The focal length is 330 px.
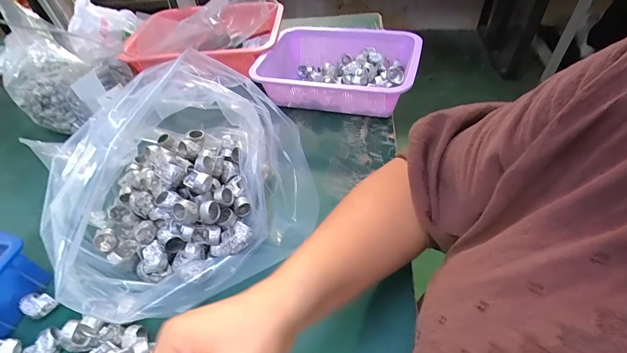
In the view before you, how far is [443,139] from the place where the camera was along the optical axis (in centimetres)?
29.7

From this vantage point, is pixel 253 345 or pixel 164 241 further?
pixel 164 241

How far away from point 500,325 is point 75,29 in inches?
32.27

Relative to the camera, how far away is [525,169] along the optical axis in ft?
0.68

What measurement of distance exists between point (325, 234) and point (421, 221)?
0.279ft

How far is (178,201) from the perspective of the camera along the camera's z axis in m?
0.37

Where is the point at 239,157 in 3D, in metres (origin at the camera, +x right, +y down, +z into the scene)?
(-0.096, -0.024, 0.436)

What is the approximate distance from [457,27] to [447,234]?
263.6 cm

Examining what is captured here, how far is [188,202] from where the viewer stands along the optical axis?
36.8 centimetres

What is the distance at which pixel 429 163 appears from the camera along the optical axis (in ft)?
0.98

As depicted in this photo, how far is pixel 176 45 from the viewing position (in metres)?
0.64

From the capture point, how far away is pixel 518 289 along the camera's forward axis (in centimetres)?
19.0

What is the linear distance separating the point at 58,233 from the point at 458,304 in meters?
0.39

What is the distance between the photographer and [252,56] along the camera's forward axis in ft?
1.94

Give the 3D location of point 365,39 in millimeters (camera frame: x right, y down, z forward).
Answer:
(93, -245, 598)

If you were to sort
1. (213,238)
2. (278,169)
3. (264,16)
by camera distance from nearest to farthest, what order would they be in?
(213,238) < (278,169) < (264,16)

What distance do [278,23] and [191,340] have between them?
52.5 cm

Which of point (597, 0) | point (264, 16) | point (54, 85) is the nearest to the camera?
point (54, 85)

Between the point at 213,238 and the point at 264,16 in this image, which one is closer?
the point at 213,238

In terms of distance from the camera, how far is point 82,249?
357mm

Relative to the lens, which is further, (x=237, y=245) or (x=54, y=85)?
(x=54, y=85)

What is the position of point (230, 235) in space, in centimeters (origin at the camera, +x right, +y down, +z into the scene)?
(-9.8, 7.0, 39.6)

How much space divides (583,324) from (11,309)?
508mm
